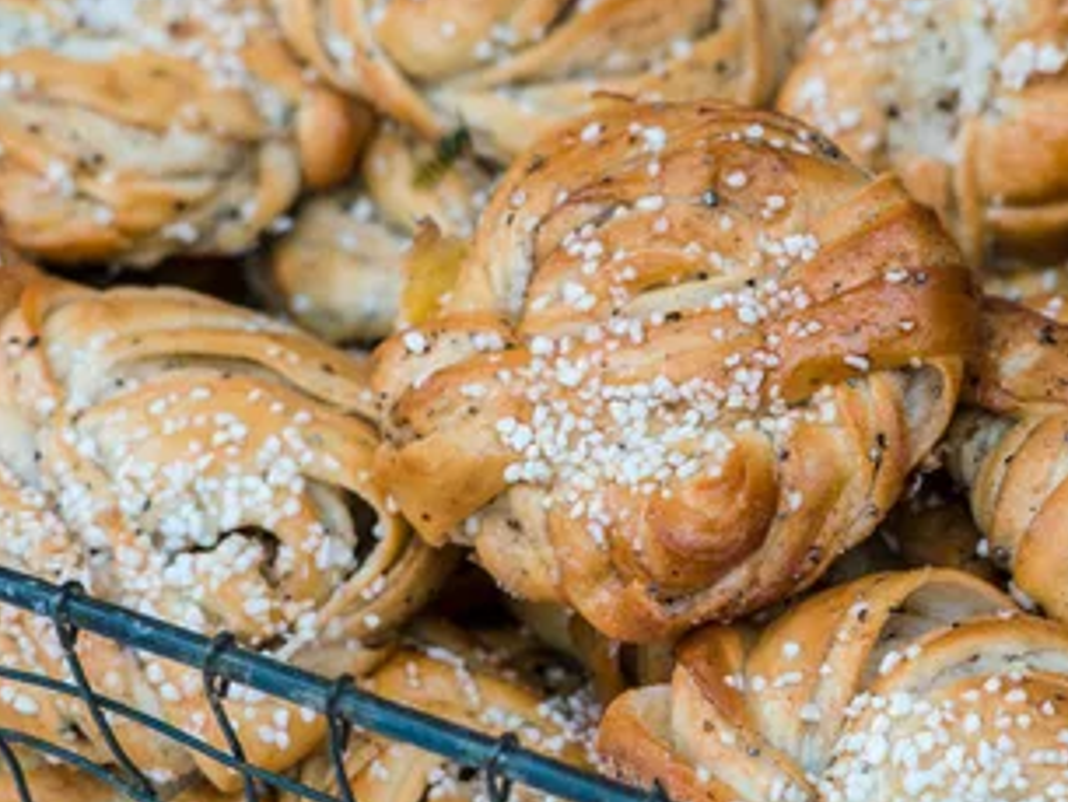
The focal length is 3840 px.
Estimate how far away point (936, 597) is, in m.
0.661
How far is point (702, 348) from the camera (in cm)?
65.5
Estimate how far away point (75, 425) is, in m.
0.701
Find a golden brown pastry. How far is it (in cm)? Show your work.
Position in the image: (670, 369)
Edge pixels: (390, 488), (950, 243)
Span in the image = √((950 − 390)² + (488 − 243)²) = 611 px
Real span ≈ 10.5 cm
Distance from the camera = focal length × real span ÷ span in the image = 3840 × 10.5 ÷ 611 = 66.0 cm
